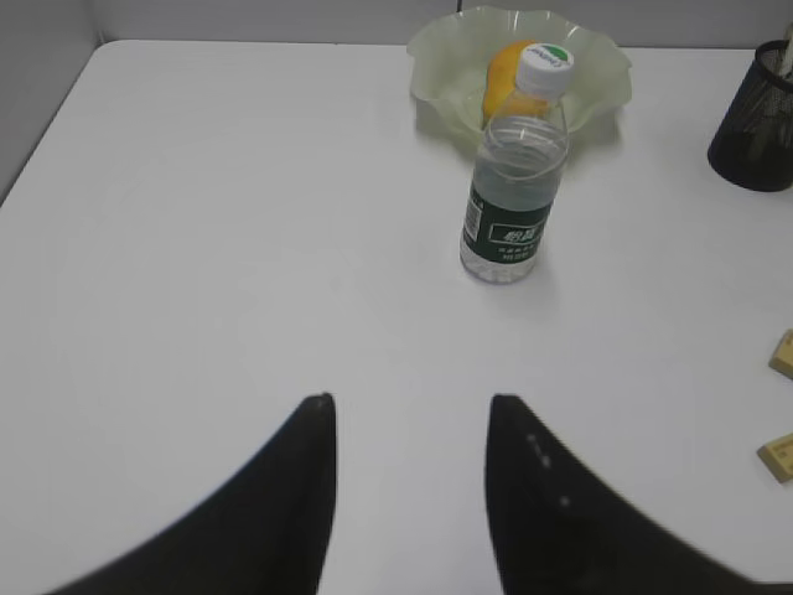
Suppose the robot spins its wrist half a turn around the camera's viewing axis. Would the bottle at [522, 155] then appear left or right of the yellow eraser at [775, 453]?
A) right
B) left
A

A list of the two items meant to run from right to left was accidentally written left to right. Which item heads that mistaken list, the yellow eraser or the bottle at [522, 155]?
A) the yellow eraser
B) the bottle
B

